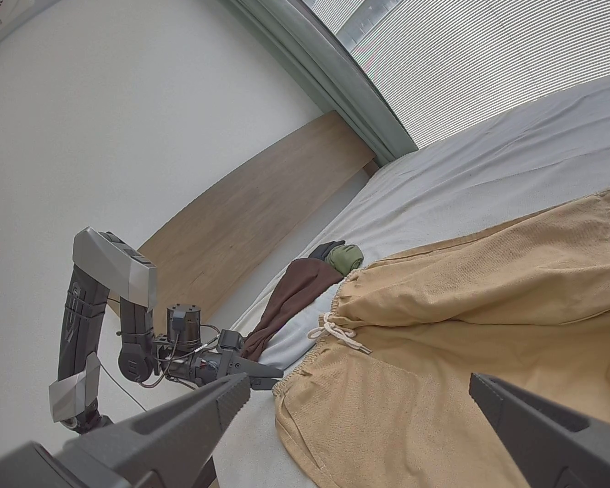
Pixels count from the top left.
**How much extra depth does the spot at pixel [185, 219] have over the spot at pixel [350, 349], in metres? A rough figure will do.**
Around 0.63 m

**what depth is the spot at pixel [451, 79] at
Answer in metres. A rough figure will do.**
Around 0.87 m

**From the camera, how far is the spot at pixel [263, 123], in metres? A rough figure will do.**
Around 1.23 m

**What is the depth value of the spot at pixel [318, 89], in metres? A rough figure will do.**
Around 1.28 m

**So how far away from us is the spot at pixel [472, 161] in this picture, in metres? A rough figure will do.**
Around 0.54 m

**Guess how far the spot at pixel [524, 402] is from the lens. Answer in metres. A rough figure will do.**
Around 0.04 m

